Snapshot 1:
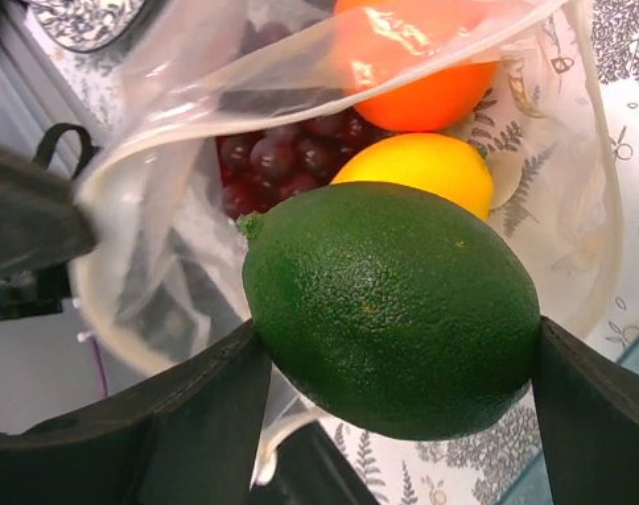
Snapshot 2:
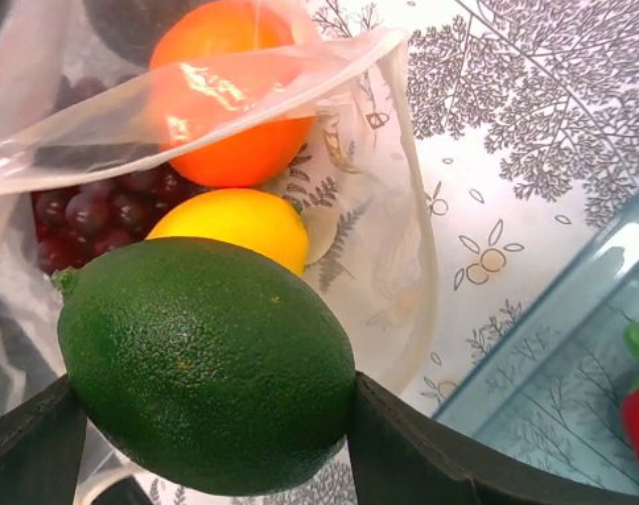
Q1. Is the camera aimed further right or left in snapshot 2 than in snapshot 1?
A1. Right.

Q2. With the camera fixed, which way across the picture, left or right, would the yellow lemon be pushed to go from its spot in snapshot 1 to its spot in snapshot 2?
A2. Left.

